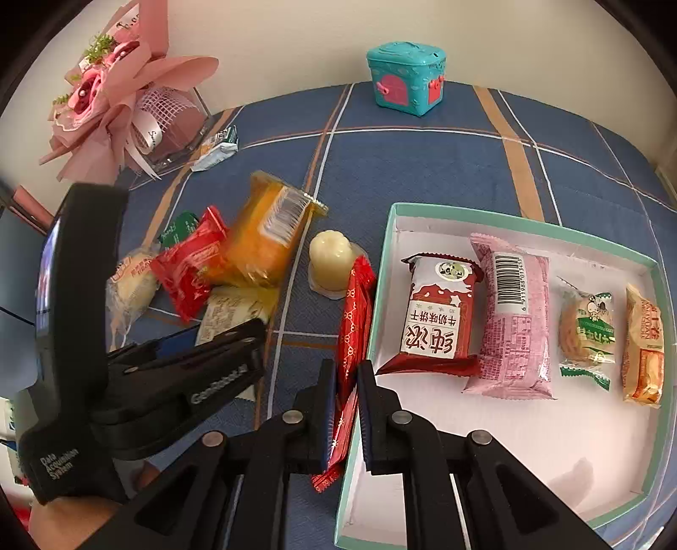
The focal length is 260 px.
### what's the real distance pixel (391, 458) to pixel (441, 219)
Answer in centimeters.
16.2 cm.

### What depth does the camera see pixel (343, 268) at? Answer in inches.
6.7 in.

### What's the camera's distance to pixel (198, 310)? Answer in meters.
0.201 m.

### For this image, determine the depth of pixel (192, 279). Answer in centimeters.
18.5 cm.

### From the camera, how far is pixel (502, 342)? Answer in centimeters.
12.4 cm.

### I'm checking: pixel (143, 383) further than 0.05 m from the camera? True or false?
True.

